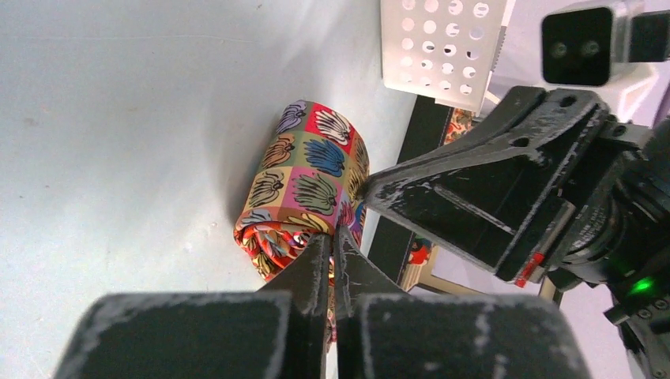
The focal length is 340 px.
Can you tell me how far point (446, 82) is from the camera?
0.859 feet

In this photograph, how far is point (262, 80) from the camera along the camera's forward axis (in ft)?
0.493

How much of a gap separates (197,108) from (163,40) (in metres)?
0.025

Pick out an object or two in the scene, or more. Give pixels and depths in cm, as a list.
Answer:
- coil (304, 185): 13.2 cm

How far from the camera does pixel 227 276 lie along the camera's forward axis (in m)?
0.166

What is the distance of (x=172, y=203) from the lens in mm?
122

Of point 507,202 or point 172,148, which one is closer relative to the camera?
point 172,148

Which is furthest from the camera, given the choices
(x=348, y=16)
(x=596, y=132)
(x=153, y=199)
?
(x=348, y=16)

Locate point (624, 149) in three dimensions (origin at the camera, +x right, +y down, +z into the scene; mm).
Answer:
(138, -20, 162)

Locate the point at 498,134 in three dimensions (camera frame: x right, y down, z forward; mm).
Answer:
(84, -29, 177)

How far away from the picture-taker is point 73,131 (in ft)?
0.284

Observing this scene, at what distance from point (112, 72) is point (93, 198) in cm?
3.6

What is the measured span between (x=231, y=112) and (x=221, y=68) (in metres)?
0.018

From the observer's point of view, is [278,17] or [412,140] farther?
[412,140]

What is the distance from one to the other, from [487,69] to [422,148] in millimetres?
194

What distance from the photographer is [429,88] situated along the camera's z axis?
27.2 centimetres

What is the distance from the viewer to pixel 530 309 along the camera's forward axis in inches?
1.30

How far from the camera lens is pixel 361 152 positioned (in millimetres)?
159
